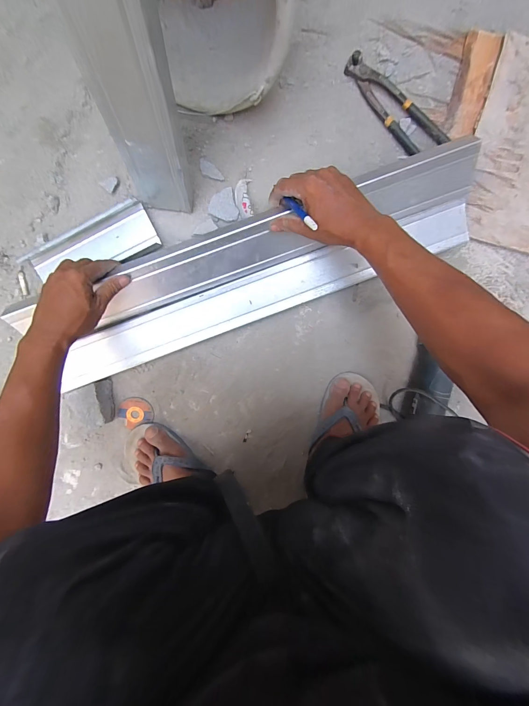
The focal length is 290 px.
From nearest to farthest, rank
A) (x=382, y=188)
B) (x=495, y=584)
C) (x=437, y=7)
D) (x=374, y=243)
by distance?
(x=495, y=584), (x=374, y=243), (x=382, y=188), (x=437, y=7)

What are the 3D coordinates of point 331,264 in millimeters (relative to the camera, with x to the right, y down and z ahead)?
(112, -147, 490)

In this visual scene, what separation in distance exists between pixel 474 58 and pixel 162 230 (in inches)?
22.98

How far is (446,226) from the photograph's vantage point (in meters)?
0.489

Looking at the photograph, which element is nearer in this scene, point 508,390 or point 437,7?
point 508,390

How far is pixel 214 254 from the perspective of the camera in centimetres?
45.5

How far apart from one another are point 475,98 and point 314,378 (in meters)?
0.539

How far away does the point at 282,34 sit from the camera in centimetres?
34.9

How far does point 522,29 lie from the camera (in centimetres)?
48.3

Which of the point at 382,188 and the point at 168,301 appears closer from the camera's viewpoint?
the point at 382,188

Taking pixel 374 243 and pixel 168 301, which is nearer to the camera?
pixel 374 243

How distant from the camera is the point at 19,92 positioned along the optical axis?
46.0 cm

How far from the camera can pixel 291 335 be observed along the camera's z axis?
0.542 metres

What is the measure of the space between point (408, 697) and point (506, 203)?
2.183ft

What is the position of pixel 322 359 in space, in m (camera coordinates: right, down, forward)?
(0.109, 0.013, 0.556)

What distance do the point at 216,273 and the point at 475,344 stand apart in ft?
1.185

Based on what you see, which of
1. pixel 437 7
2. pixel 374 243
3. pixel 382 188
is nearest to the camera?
pixel 374 243

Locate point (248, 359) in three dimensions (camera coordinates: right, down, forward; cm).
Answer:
(-3.0, 1.2, 55.0)

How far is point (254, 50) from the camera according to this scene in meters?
0.468

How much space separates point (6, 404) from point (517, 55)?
35.04 inches

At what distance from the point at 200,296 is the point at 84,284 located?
0.545 ft

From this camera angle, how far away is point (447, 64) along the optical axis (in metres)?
0.485

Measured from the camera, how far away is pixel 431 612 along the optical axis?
0.446 ft
